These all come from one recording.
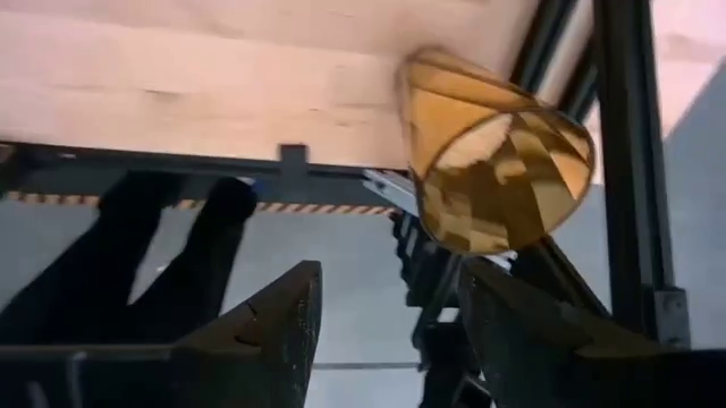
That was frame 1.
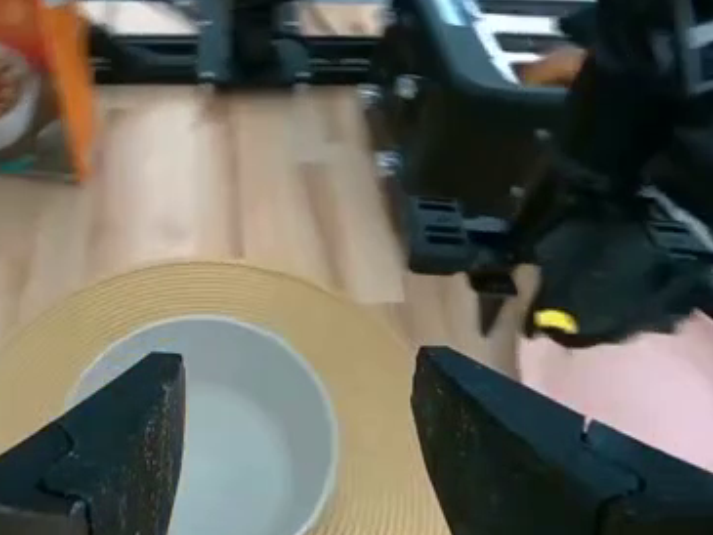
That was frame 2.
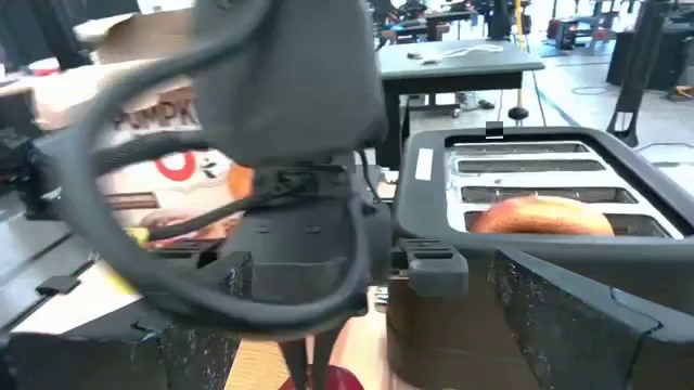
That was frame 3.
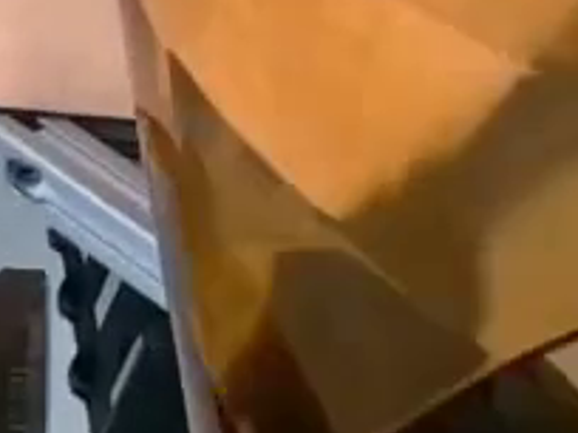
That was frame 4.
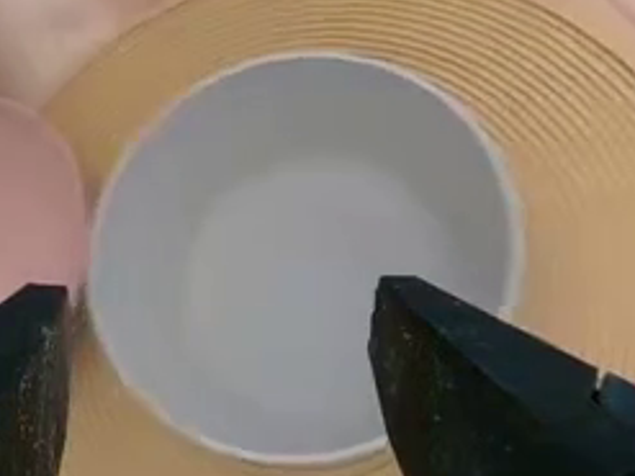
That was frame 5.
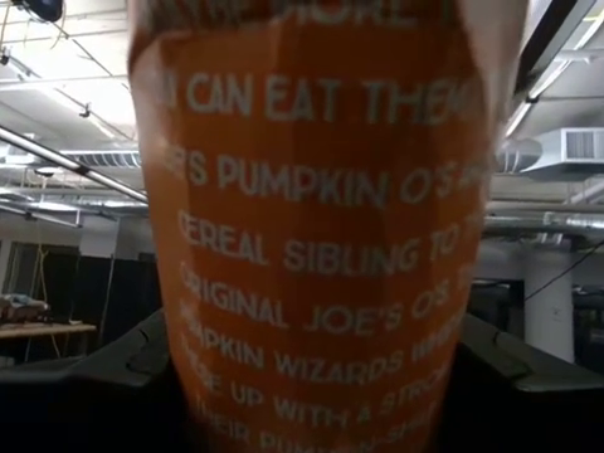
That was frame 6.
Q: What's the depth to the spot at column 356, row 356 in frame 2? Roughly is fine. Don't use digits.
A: Fifty-one centimetres
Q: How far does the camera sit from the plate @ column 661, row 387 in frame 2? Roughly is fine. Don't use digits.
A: Fifty-five centimetres
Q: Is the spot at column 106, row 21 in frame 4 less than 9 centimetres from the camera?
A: No
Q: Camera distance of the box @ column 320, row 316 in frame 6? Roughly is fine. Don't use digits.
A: Five centimetres
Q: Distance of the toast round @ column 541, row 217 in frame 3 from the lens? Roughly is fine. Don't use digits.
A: Twenty-five centimetres
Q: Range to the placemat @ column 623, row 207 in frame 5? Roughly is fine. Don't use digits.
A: Thirty-nine centimetres
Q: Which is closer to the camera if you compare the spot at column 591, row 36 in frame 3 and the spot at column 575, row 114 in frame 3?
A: The spot at column 575, row 114 in frame 3
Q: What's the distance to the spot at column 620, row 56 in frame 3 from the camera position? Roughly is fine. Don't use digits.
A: Three hundred eighty-nine centimetres
